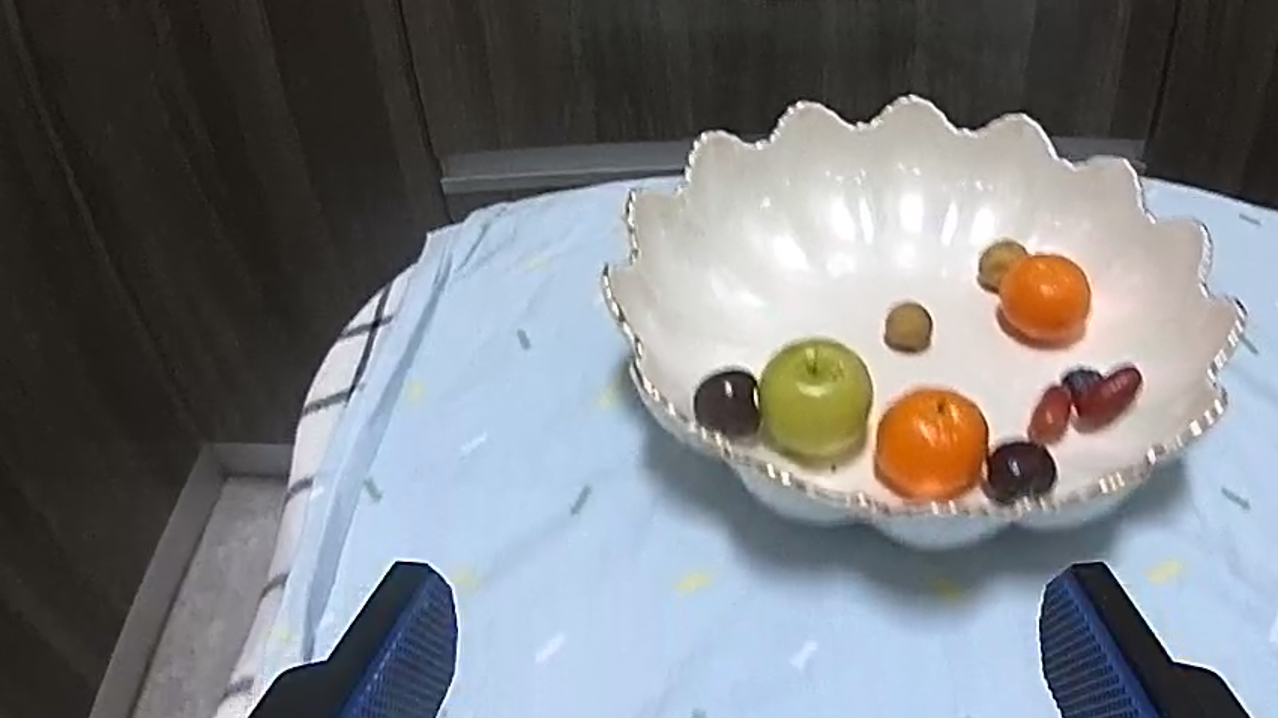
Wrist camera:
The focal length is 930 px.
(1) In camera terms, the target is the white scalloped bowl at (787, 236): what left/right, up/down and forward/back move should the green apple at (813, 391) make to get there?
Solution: 0.005 m to the left / 0.075 m up / 0.119 m forward
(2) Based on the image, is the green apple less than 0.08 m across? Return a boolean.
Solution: true
